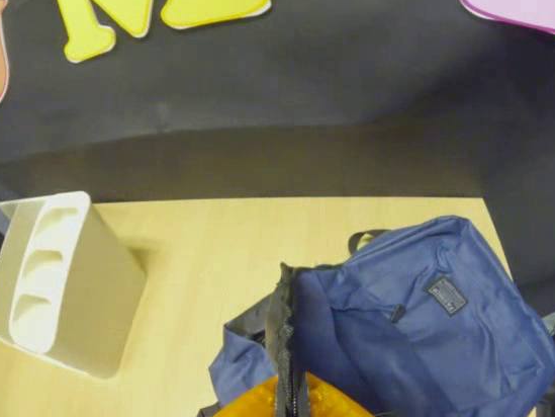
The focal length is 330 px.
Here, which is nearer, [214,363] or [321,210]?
[214,363]

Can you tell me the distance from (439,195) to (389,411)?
1.271ft

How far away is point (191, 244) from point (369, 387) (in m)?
0.39

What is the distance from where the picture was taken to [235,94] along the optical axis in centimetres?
44.5

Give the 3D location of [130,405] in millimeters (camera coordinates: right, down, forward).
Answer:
(-213, 301, 355)

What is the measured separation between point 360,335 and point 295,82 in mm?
364

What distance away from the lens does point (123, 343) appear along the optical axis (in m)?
0.42

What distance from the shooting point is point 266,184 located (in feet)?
1.88

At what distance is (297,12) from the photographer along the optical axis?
0.34 m

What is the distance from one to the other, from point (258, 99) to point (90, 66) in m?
0.30

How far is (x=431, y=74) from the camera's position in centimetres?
36.0

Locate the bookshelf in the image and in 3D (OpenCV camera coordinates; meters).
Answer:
(62, 292), at (-0.248, 0.096, 0.311)

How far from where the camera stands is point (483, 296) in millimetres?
323

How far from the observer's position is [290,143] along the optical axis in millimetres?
491

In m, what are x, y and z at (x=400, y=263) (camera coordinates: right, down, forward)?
(0.150, 0.072, 0.380)

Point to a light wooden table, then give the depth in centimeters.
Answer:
(193, 252), 54.2 centimeters

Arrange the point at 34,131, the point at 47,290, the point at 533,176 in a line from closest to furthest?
the point at 47,290
the point at 533,176
the point at 34,131

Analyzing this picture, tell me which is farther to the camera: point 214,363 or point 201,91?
point 201,91

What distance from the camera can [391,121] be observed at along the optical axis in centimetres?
42.7
